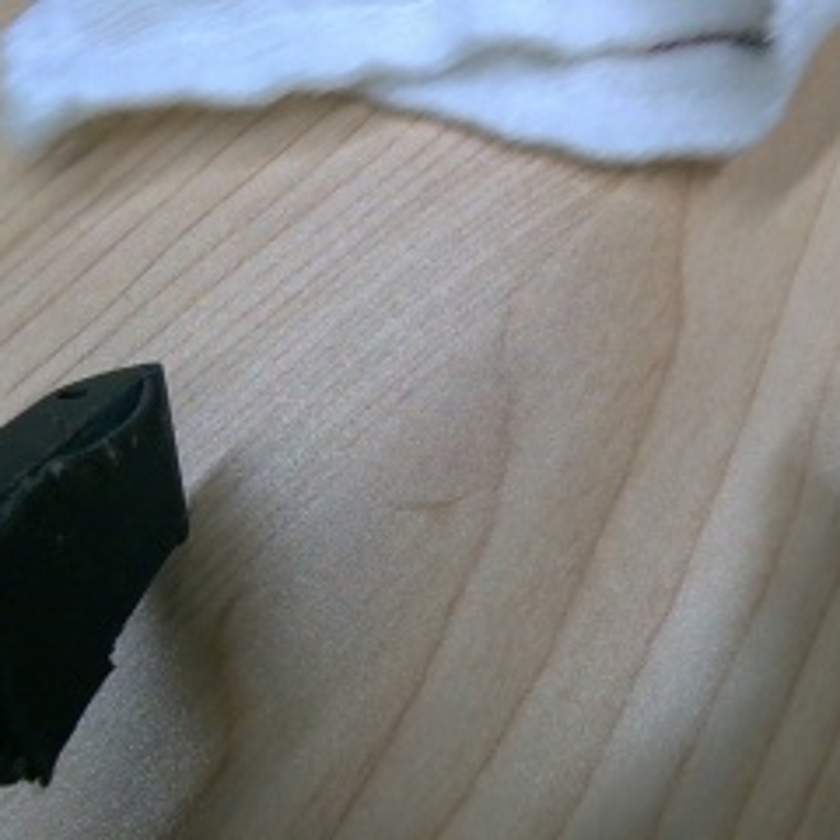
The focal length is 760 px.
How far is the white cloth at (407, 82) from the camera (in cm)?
12.5
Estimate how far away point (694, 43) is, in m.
0.13
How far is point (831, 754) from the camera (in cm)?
8.7
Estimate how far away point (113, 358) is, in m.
0.11
